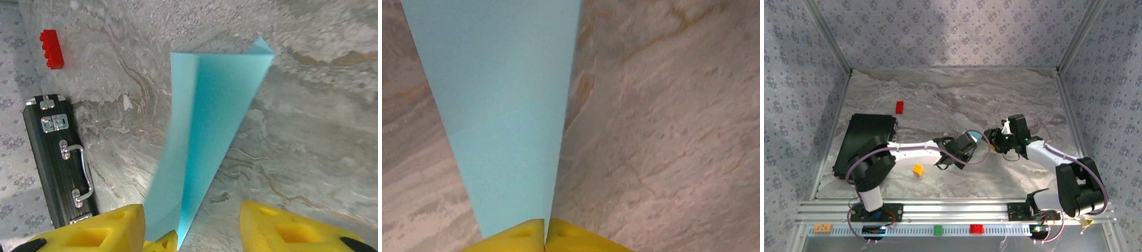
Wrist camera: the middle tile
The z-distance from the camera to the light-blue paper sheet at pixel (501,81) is 12 cm.
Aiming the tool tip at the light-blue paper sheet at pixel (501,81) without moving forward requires 2 cm to the left and 4 cm up.
